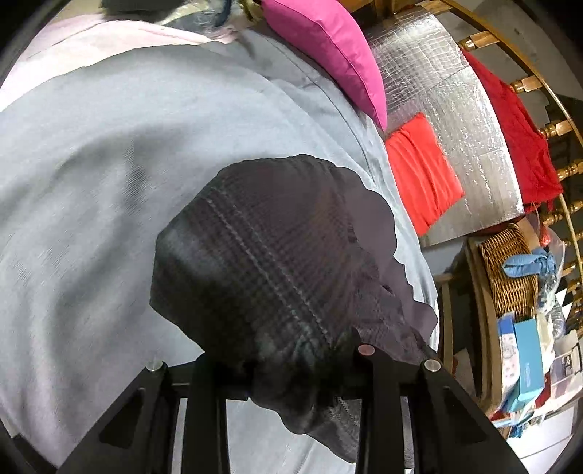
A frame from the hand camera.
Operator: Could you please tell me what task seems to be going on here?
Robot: Picking up a dark garment
Operator: Find which of the surface at x=356, y=82 and the surface at x=371, y=155 lies farther from the camera.
Robot: surface at x=371, y=155
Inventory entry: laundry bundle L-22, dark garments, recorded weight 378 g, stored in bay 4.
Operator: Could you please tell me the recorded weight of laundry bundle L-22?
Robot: 378 g
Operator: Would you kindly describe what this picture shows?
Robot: A black gripper is holding a bunched-up dark garment over a bed with a grey-blue sheet, with pink and red cushions and a cluttered shelf area beyond.
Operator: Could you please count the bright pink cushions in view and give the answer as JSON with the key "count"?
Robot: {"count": 1}
Operator: Check which of the spot near x=423, y=171 and the grey-blue sheet near x=109, y=182 is farther from the camera.
Robot: spot near x=423, y=171
